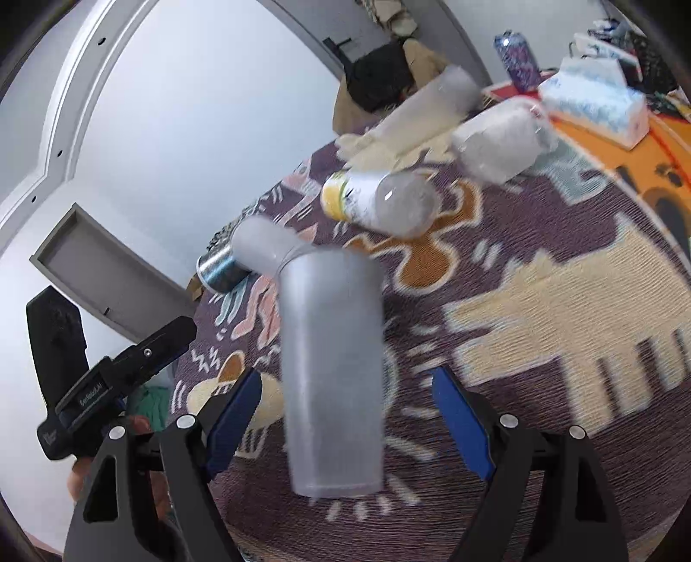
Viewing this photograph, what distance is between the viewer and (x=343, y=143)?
0.479 m

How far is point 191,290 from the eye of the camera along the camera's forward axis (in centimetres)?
258.6

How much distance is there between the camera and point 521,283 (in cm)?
15.3

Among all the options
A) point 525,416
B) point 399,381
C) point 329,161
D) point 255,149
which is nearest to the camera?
point 525,416

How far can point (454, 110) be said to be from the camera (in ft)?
1.012

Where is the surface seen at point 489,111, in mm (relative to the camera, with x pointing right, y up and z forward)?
(139, 178, 180)

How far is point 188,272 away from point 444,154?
2919 millimetres

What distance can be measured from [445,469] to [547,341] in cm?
9.7

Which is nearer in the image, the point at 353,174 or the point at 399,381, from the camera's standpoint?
the point at 399,381

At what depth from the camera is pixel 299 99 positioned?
132.4cm

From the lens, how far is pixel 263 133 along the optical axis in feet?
4.921

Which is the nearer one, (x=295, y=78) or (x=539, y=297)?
(x=539, y=297)

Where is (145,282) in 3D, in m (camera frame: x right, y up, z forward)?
(-2.069, 0.148, 2.179)

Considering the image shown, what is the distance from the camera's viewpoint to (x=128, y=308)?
6.292 feet

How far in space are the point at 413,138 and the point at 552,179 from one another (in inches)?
9.21

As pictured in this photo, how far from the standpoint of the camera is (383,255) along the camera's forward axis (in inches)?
10.14

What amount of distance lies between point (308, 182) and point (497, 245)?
43.9cm
